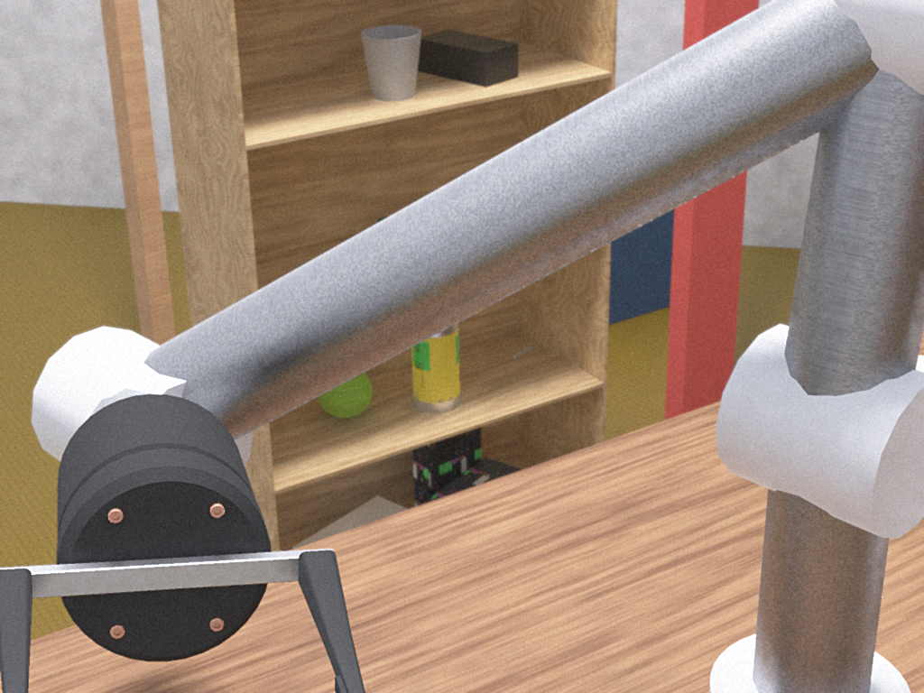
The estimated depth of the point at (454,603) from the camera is 782 millimeters.
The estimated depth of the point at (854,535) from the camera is 599 millimeters.
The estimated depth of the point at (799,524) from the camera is 604 millimeters.
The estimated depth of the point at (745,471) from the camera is 614 millimeters.
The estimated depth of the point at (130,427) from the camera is 543 millimeters.
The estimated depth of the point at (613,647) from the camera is 746 millimeters.
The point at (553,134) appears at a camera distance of 574 millimeters.
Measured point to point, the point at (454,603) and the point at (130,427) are 288 millimeters apart.
